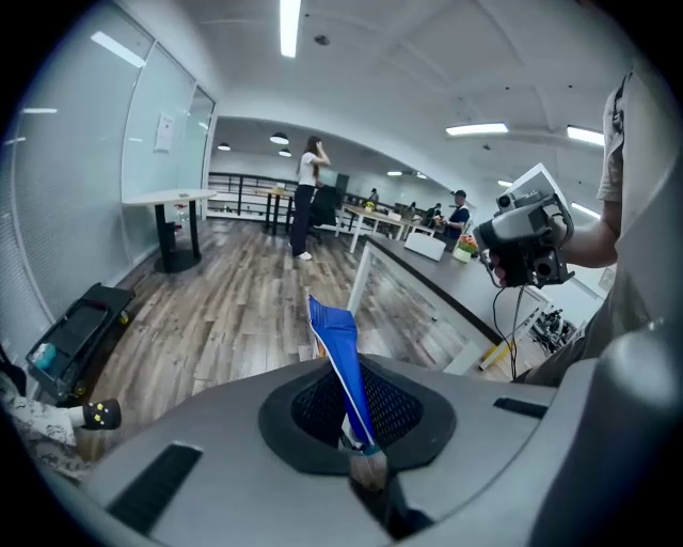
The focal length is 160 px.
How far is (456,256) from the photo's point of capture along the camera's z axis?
113.0cm

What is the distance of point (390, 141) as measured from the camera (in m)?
3.325

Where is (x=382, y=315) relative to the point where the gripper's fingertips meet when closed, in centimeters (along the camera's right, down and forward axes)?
(32.5, 36.7, 145.9)

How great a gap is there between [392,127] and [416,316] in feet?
14.328

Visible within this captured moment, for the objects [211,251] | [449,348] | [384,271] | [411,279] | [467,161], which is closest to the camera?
[411,279]

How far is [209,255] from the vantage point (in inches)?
66.04

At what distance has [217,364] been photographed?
0.719 m

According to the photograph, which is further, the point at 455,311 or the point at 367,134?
the point at 367,134

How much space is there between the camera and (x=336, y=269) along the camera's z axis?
2.209m

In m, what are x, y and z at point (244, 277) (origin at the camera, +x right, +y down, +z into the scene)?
(-1.101, 0.037, 1.532)

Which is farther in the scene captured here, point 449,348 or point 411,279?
point 449,348

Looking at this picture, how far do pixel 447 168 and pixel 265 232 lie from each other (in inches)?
218.55

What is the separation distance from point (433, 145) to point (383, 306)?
4950 millimetres

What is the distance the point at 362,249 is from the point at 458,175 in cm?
456.1

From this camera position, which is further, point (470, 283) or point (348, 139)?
point (348, 139)

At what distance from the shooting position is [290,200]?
2.919 meters

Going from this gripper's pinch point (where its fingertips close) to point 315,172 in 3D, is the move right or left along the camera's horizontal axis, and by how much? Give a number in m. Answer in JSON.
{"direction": "left", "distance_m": 0.474}

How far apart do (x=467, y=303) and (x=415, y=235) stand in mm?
533

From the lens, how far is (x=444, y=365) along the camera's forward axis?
3.718 ft

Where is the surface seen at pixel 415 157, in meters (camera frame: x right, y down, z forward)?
(1.832, -3.219, 3.721)

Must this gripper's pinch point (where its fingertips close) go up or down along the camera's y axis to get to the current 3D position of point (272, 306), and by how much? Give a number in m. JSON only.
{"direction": "down", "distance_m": 0.225}

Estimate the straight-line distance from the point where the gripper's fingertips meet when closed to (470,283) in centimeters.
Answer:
72.7

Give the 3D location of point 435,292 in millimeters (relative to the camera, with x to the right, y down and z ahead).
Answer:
(289, 62, 500)

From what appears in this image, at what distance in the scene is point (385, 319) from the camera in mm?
1519

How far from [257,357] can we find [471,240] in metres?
1.685

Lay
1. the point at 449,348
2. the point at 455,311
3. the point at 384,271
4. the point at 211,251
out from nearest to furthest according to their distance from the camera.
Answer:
the point at 455,311 < the point at 449,348 < the point at 211,251 < the point at 384,271

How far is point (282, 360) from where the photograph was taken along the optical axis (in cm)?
90.1
